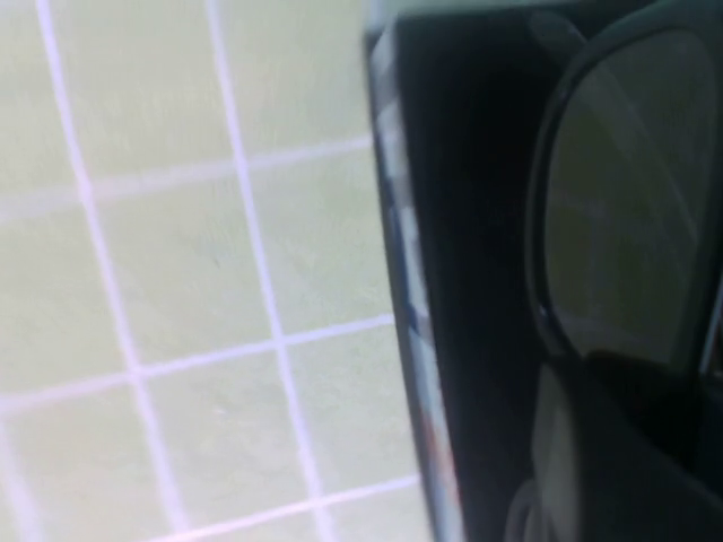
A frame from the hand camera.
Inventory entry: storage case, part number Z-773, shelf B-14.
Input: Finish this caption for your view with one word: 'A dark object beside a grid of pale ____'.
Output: Tiles
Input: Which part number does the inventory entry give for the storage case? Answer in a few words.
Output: Z-773
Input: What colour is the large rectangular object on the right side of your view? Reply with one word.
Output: Black
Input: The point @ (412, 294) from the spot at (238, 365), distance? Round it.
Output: 5 cm
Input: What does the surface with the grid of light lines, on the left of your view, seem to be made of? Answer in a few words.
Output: Ceramic or stone tile
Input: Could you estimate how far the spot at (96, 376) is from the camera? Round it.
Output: 19 cm
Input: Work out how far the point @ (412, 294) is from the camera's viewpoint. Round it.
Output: 19 cm
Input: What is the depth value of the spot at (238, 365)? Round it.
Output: 19 cm
